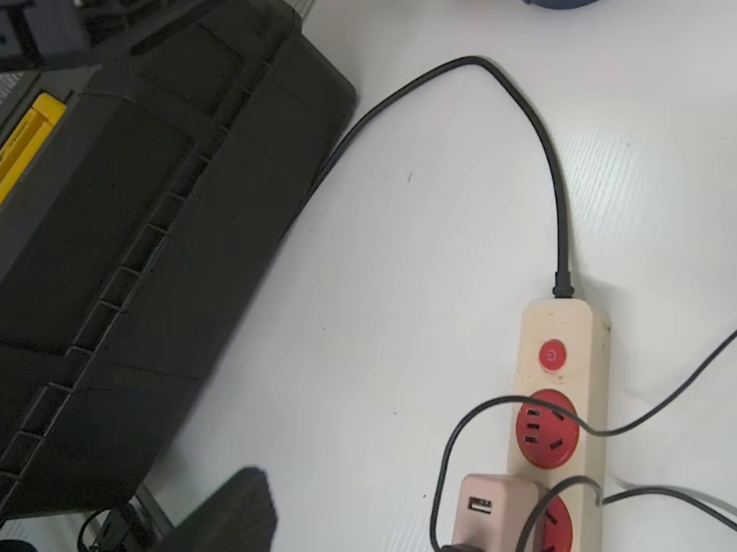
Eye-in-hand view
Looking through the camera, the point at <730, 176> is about 27.0cm away.
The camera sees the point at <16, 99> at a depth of 51.0cm.
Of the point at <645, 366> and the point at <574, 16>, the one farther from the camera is the point at <574, 16>.
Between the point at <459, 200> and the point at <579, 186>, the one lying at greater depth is the point at <459, 200>.
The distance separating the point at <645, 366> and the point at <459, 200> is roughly 18.8cm.
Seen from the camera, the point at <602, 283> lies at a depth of 31.2cm.
